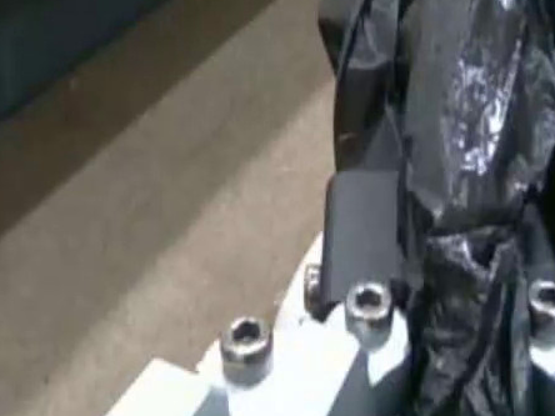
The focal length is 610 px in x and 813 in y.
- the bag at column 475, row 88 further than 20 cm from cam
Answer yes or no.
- No
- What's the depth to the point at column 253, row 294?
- 60.9 cm
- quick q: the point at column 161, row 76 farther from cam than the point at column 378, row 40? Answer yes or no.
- Yes
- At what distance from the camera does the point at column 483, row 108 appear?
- 10.3 cm
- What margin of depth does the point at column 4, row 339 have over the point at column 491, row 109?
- 48.1 cm
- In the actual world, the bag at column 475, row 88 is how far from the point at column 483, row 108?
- 0.3 cm
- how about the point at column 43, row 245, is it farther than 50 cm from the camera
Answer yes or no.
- Yes
